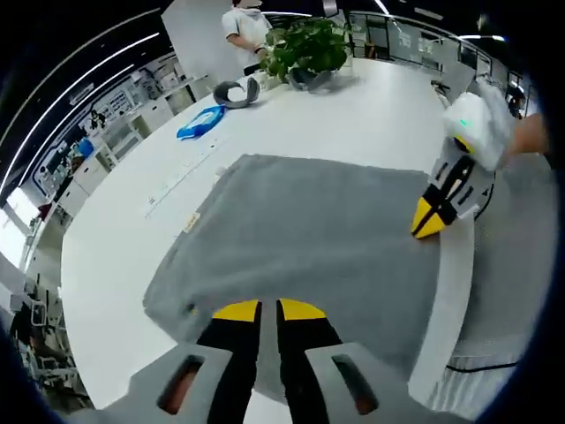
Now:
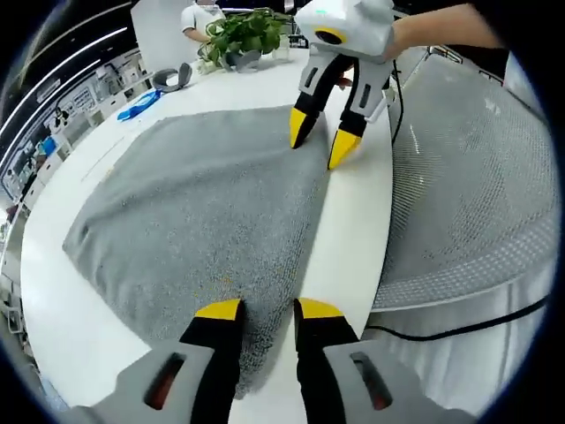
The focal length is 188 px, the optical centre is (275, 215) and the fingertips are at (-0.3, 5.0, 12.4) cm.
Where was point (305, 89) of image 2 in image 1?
[435, 182]
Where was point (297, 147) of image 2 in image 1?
[416, 233]
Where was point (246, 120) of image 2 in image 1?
[363, 183]
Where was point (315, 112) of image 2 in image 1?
[437, 205]
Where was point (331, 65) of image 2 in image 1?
[457, 164]
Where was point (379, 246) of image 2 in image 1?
[458, 315]
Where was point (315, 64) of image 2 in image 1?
[447, 159]
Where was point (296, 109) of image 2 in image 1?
[424, 199]
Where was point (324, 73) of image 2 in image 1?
[451, 171]
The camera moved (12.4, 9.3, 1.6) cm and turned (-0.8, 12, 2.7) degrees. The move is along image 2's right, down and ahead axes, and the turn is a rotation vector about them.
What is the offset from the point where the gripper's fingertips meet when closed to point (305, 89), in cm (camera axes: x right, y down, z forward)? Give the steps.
Match in image 1: (435, 182)
Lens distortion: too large to triangulate
Depth by eye ≈ 17.5 cm
Right of the camera ≈ 3.4 cm
Down from the camera ≈ -14.2 cm
From the fingertips = (right, down, depth) - fingertips = (3.4, -14.2, 17.5) - (-0.3, 5.0, 12.4) = (3.7, -19.2, 5.1) cm
Between the fingers? no
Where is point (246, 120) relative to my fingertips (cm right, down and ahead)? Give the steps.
Match in image 1: (363, 183)
Lens distortion: too large to triangulate
Depth by eye ≈ 27.1 cm
Right of the camera ≈ -4.7 cm
Down from the camera ≈ -15.2 cm
From the fingertips = (right, down, depth) - fingertips = (-4.7, -15.2, 27.1) - (-0.3, 5.0, 12.4) = (-4.4, -20.2, 14.7) cm
Between the fingers? no
